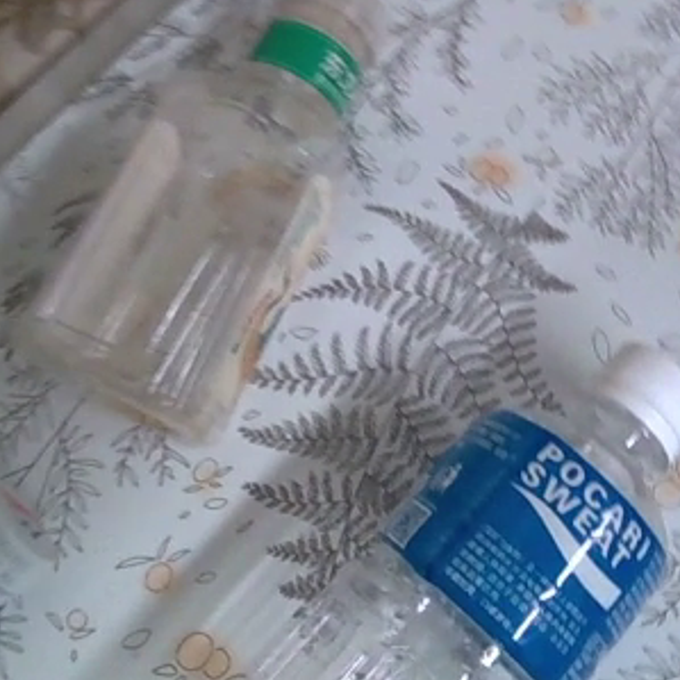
Rotate this image 180 degrees: would the blue label at (524, 537) then appear higher than the blue Pocari Sweat bottle at (419, 674)?
no
Suppose the frame gets spun around a half turn. Would the blue Pocari Sweat bottle at (419, 674) then be to the right or left of the blue label at (524, 537)?
right
Because of the blue label at (524, 537), which side of the frame is the safe lane, left or right?
left
